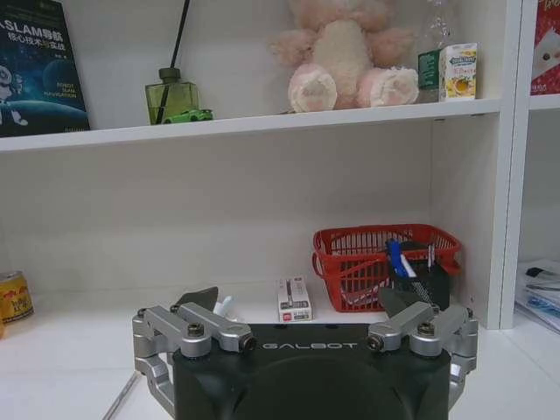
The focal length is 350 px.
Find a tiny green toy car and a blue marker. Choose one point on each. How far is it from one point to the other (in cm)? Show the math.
Tiny green toy car: pixel (188, 116), depth ≈ 53.0 cm
Blue marker: pixel (395, 259), depth ≈ 53.1 cm
Gap in the image plane ≈ 38.8 cm
Depth gap = 53.1 − 53.0 = 0.1 cm
Distance = √(gap in the image plane² + depth gap²) = √(38.8² + 0.1²) = 38.8 cm
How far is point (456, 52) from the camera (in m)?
0.484
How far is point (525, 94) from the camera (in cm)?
45.3
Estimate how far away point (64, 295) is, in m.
0.785
